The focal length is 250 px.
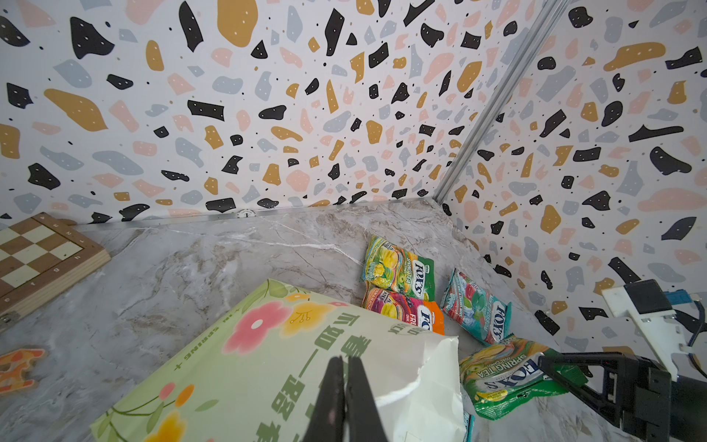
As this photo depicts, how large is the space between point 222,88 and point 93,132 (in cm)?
19.0

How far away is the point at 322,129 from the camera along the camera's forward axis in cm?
51.5

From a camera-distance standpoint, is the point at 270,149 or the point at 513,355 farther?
the point at 270,149

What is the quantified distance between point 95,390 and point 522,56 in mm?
944

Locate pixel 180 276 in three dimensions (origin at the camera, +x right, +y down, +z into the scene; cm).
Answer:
(-28.1, 7.2, 41.2)

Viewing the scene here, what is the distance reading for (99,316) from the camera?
343 mm

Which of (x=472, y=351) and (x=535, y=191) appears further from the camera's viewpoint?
(x=535, y=191)

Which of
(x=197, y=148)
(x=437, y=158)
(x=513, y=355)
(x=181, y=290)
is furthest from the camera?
(x=437, y=158)

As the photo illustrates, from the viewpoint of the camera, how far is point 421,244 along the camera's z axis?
2.103ft

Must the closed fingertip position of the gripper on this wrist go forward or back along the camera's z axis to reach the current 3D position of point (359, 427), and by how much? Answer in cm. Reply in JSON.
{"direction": "back", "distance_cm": 3.2}

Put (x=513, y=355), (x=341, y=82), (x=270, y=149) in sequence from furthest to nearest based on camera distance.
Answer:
(x=270, y=149)
(x=341, y=82)
(x=513, y=355)

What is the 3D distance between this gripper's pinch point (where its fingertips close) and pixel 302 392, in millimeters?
77

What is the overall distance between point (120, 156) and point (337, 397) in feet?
1.659

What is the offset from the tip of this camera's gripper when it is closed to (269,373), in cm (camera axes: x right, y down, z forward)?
(-5.8, 4.6, 8.3)

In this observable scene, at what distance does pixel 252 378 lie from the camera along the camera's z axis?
181mm

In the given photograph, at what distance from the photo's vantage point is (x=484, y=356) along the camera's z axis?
1.208 ft

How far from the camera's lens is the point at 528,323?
1.846 feet

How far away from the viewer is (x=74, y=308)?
34.1cm

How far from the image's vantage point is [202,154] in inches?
17.50

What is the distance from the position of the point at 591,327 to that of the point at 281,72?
0.801 metres

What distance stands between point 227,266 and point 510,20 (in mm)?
731

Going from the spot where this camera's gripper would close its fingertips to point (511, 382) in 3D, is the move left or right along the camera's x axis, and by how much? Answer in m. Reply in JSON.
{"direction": "right", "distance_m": 0.205}

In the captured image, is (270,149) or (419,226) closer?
(270,149)

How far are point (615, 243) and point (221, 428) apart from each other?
2.360ft

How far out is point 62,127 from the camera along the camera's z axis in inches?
13.38

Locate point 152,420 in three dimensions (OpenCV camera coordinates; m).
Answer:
(-0.153, 0.138, 0.191)

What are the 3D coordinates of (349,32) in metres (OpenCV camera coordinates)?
(0.000, -0.310, 0.414)
